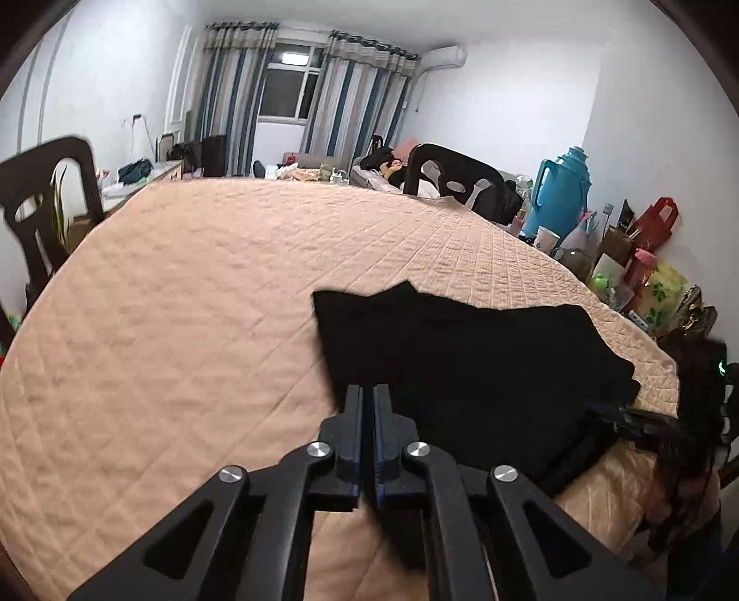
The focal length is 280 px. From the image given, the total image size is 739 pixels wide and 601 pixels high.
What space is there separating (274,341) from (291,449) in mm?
88

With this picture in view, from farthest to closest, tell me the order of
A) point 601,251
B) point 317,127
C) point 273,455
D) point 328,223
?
point 317,127 → point 601,251 → point 328,223 → point 273,455

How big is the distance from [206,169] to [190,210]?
12.276 ft

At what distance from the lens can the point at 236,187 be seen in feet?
1.652

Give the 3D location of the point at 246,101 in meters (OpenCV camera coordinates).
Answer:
(-1.694, -3.094, 2.912)

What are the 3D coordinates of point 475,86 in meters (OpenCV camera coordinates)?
(1.346, -2.819, 2.400)

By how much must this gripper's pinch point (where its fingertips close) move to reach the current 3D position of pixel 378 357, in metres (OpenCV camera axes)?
(0.010, -0.006, 0.074)

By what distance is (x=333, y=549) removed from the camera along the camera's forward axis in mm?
102

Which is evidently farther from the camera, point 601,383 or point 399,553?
point 601,383

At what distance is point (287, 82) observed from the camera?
299.1 centimetres

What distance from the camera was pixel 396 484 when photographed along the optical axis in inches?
2.72

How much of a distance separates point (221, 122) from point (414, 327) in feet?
14.695

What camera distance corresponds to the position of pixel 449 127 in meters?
2.928

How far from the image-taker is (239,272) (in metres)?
0.268

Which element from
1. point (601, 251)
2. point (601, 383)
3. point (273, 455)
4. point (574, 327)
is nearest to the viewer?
point (273, 455)

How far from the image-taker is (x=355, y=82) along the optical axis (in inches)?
125.88

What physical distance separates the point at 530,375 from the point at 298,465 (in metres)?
0.225

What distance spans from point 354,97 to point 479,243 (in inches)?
167.77

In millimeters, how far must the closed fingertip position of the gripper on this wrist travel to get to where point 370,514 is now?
68

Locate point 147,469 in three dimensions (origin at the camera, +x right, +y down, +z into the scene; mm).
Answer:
(-117, 82, 102)

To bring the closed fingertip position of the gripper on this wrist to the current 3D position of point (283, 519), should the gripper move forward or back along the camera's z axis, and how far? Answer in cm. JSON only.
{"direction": "back", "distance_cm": 8.0}

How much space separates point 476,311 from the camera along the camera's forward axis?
28.6 cm

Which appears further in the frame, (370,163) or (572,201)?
(370,163)

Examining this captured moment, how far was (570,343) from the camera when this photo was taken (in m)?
0.279

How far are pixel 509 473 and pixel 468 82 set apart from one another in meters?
4.049

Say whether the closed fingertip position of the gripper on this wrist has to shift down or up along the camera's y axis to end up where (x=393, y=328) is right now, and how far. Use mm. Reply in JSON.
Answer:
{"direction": "up", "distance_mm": 26}

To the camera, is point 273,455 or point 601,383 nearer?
point 273,455
